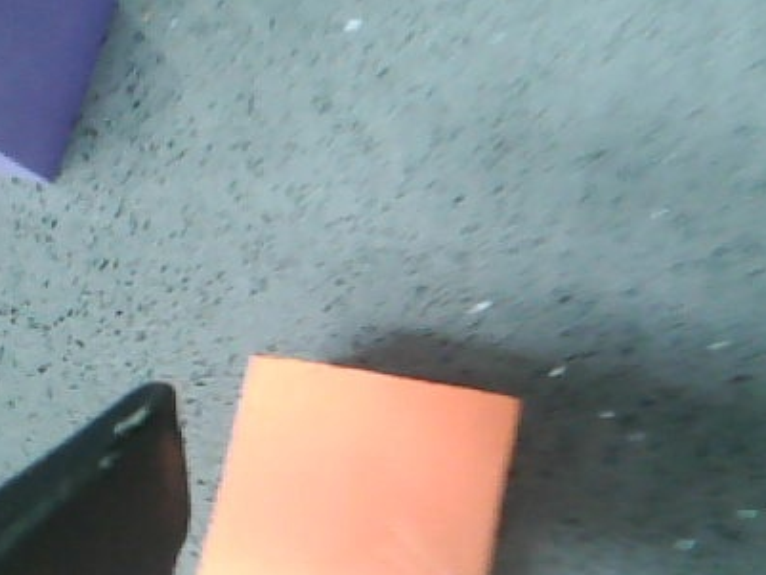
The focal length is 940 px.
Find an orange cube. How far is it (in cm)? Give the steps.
Pixel: (348, 547)
Opposite edges: (216, 500), (492, 552)
Apparent size = √((492 - 216)² + (552 - 500)²) = 281 px
Physical size ≈ 5.7 cm
Depth = focal length · physical size / apparent size = 940 · 5.7 / 281 = 19.1 cm
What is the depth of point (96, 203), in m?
0.272
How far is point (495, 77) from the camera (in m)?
0.285
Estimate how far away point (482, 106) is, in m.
0.283
